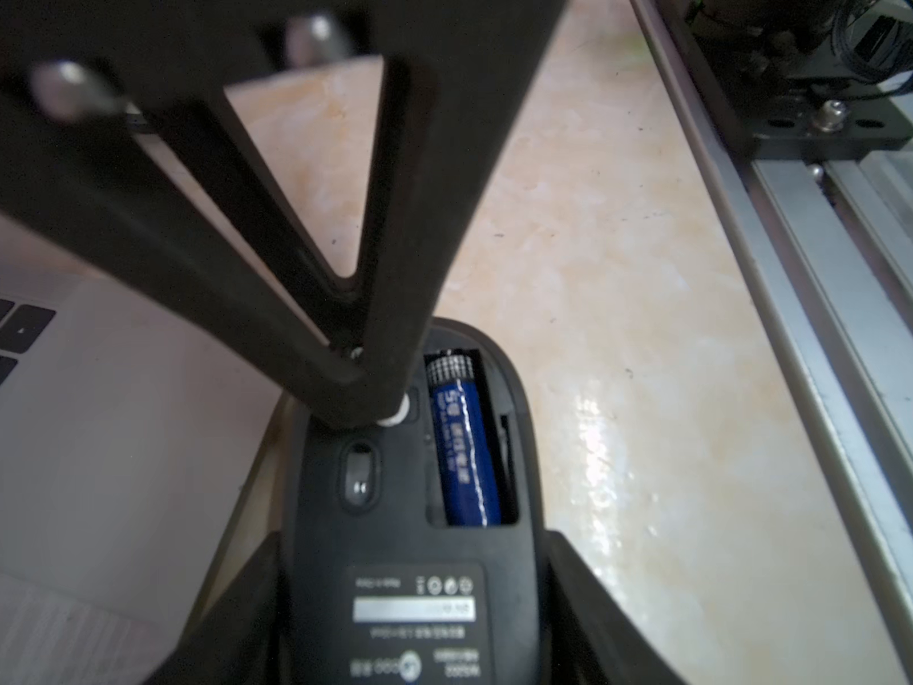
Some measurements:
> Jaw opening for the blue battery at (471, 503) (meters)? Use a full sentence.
Side to side, the width of the blue battery at (471, 503) is about 0.011 m.
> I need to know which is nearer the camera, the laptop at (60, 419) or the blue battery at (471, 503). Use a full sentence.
Of the laptop at (60, 419) and the blue battery at (471, 503), the camera is closer to the blue battery.
